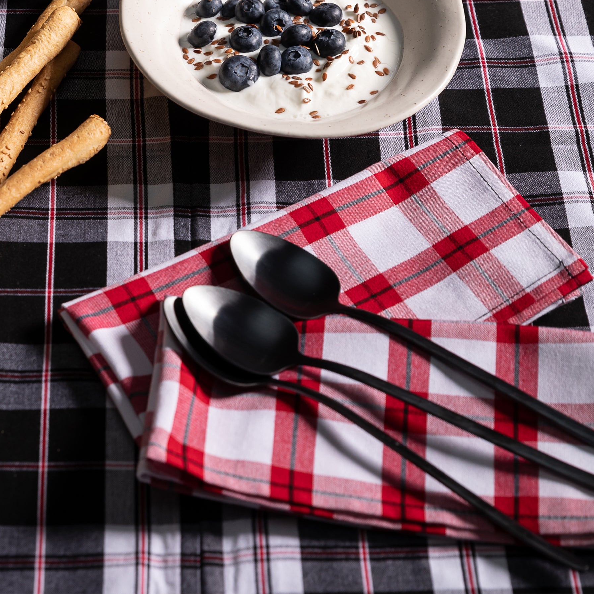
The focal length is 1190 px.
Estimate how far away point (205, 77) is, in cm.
61.1
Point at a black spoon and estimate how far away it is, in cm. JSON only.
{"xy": [376, 433], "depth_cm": 48.8}
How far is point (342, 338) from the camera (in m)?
0.524
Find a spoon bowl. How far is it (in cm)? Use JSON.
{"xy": [242, 328], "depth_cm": 51.7}
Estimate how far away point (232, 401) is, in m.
0.507
